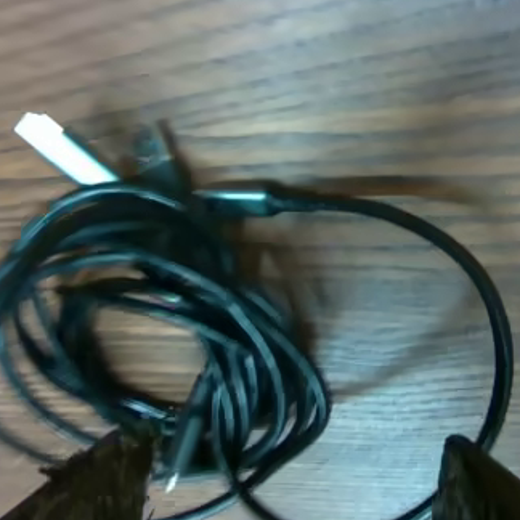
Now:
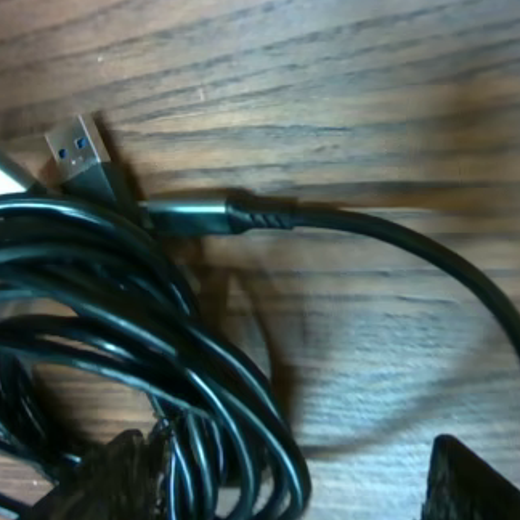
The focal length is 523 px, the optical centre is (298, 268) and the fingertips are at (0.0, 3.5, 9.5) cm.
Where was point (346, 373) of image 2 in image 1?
[353, 328]
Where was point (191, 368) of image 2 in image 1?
[241, 314]
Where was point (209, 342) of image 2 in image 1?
[252, 296]
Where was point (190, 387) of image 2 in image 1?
[239, 330]
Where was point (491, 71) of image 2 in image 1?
[466, 95]
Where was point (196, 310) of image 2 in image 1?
[240, 273]
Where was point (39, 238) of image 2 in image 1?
[124, 215]
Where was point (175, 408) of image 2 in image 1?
[223, 352]
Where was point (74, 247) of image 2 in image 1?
[150, 223]
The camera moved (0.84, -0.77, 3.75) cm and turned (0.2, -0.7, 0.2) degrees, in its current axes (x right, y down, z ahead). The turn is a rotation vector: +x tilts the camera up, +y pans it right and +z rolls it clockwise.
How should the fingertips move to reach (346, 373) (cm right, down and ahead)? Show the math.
Match in image 1: (353, 328)
Lens distortion: small
Corrected for the turn = (353, 328) rotated by (-0.2, 0.7, -0.2) degrees = (360, 330)
Shift in y = 330 - 373 = -43 px
Pixels from centre = 330 - 268 = 62 px
Depth = (focal length * move down - pixels from centre * move ahead) / shift = (523 * (-0.77) - 62 * 3.75) / (-43) = (-402.71 - 232.5) / (-43) = -635.21 / (-43) = 14.8 cm
Right of the camera = (x - centre x) * depth / focal length = (346 - 298) * 14.8 / 523 = 1.4 cm
Down from the camera = (y - centre y) * depth / focal length = (373 - 268) * 14.8 / 523 = 3.0 cm
From the fingertips = (right, down, depth) - fingertips = (1.4, 3.0, 14.8) - (0.0, 3.5, 9.5) = (1.4, -0.5, 5.3) cm
If I closed now, would that point be between the fingertips? no
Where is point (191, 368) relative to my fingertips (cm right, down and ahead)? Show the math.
Match in image 1: (241, 314)
Lens distortion: small
Corrected for the turn = (241, 314) rotated by (-0.2, 0.7, -0.2) degrees = (248, 316)
Shift in x = 248 - 191 = 57 px
Pixels from centre = 248 - 298 = -50 px
Depth = (focal length * move right - pixels from centre * move ahead) / shift = (523 * 0.84 - (-50) * 3.75) / 57 = (439.32 - (-187.5)) / 57 = 626.82 / 57 = 11.0 cm
Right of the camera = (x - centre x) * depth / focal length = (191 - 298) * 11.0 / 523 = -2.3 cm
Down from the camera = (y - centre y) * depth / focal length = (368 - 268) * 11.0 / 523 = 2.1 cm
From the fingertips = (right, down, depth) - fingertips = (-2.3, 2.1, 11.0) - (0.0, 3.5, 9.5) = (-2.3, -1.4, 1.5) cm
If I closed now, would that point be between the fingertips? no
